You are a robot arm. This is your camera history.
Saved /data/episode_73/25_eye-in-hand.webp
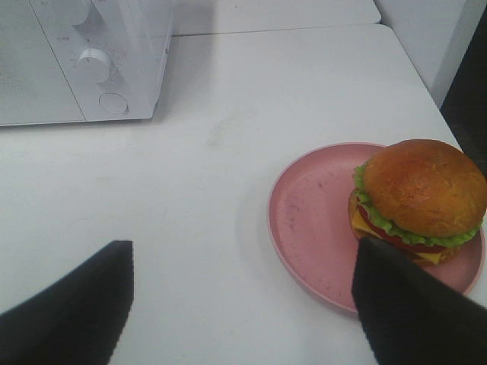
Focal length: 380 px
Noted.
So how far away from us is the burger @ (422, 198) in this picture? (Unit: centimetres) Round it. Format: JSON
{"result_cm": 31}

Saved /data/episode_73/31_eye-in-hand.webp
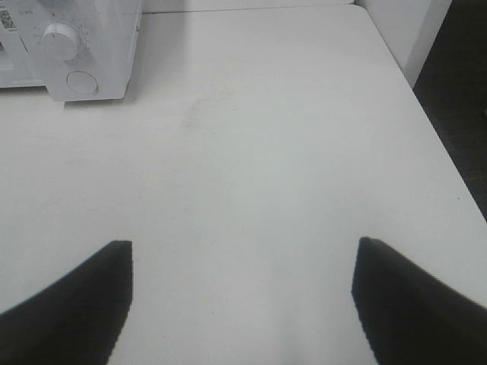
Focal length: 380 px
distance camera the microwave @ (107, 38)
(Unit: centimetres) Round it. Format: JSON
{"result_cm": 44}

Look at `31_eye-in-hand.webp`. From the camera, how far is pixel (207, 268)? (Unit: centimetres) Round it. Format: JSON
{"result_cm": 37}

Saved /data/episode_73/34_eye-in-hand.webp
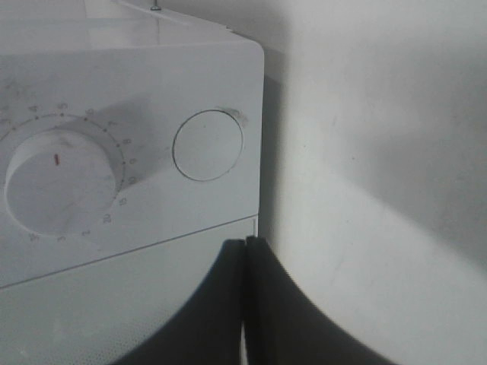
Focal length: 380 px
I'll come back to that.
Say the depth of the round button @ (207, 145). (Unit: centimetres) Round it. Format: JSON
{"result_cm": 18}

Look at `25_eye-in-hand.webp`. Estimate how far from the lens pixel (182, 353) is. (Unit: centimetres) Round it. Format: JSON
{"result_cm": 34}

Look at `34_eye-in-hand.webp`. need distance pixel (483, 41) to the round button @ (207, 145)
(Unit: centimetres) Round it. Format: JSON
{"result_cm": 12}

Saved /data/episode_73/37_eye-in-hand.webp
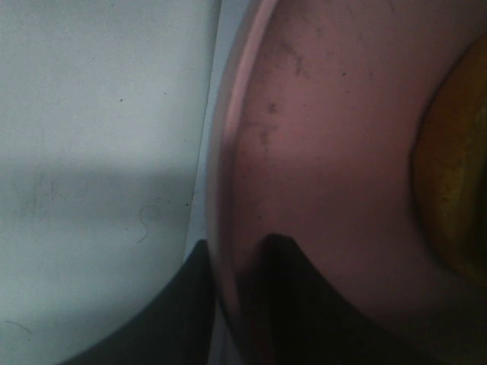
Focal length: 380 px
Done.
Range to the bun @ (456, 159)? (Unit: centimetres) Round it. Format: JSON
{"result_cm": 14}

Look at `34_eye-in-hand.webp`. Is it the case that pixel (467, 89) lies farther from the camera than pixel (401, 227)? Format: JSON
{"result": false}

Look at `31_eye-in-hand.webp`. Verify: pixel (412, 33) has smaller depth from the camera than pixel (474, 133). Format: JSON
{"result": true}

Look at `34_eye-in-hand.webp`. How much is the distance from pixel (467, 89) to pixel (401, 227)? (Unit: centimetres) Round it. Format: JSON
{"result_cm": 5}

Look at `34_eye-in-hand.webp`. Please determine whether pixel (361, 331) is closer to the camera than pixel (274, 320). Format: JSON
{"result": false}

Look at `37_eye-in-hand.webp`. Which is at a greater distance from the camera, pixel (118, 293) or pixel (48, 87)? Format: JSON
{"result": "pixel (118, 293)"}

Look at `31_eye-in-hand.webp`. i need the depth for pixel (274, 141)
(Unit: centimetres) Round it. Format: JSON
{"result_cm": 48}

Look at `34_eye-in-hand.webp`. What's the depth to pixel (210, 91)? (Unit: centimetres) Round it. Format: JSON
{"result_cm": 17}

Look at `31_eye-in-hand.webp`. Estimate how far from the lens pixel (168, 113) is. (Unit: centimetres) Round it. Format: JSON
{"result_cm": 51}

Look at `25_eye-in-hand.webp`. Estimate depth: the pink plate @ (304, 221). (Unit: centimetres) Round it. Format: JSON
{"result_cm": 42}

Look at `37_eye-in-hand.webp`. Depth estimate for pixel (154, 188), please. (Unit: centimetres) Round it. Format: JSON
{"result_cm": 17}

